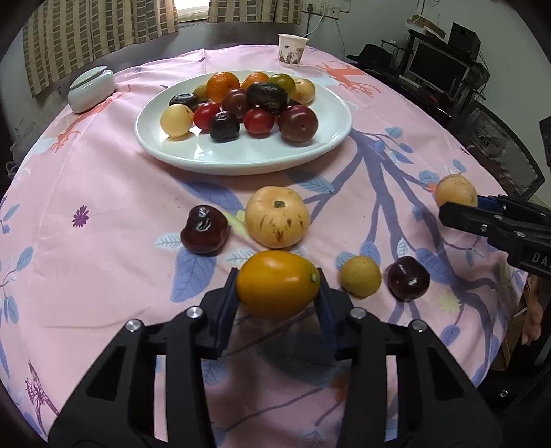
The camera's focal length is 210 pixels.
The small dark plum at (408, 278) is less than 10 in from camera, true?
yep
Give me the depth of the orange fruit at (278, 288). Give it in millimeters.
94 mm or so.
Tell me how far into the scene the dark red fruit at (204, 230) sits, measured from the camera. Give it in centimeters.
Roughly 12.7 cm from the viewpoint.
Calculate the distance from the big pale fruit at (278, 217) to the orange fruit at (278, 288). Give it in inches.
It comes to 1.8 in.
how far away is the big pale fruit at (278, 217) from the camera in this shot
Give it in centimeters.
12.6 cm.
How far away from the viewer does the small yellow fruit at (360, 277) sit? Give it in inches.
I'd estimate 4.6 in.
